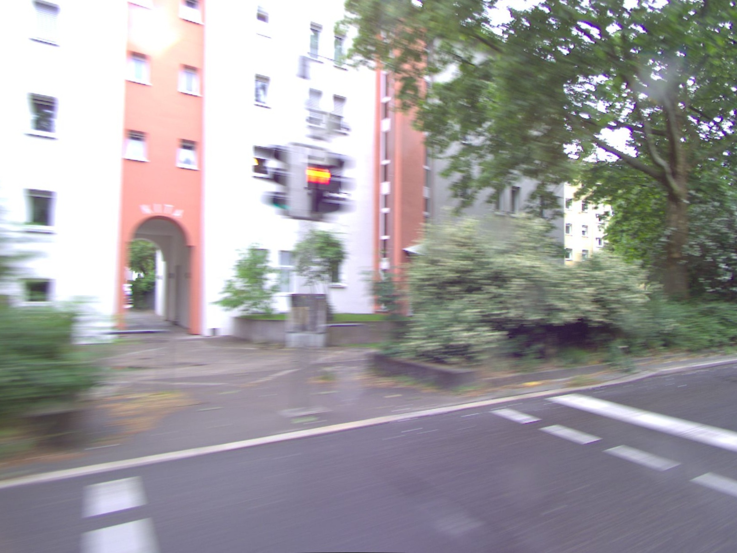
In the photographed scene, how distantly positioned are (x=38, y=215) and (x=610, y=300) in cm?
1675

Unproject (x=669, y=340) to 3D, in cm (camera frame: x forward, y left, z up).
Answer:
(954, -620, -127)

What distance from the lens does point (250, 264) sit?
600 inches

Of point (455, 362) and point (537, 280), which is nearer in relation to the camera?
point (455, 362)

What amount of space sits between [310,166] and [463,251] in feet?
11.0

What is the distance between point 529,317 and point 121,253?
45.1 ft

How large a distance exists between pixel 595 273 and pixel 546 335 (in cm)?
138

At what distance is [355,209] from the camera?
19640mm

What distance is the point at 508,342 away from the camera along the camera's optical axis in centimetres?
728

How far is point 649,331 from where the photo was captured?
30.5 feet

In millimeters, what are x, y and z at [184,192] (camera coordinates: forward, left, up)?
(16587, 6798, 2986)

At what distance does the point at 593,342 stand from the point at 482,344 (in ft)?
11.0

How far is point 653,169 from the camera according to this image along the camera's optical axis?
1252cm

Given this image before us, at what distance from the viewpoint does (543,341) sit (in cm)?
775

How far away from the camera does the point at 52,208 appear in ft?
42.5

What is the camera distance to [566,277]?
26.0 ft

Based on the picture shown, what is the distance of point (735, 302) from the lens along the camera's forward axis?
11.0 meters

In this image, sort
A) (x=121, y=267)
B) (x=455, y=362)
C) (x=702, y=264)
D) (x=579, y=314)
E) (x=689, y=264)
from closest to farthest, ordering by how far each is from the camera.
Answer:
(x=455, y=362) → (x=579, y=314) → (x=702, y=264) → (x=689, y=264) → (x=121, y=267)

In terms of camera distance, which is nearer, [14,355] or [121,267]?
[14,355]

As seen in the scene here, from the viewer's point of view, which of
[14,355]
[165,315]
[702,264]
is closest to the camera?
[14,355]

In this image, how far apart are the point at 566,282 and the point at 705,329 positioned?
448 cm

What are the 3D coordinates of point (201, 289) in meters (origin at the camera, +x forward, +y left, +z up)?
(16.32, 6.09, -0.45)

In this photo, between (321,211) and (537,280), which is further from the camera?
(537,280)
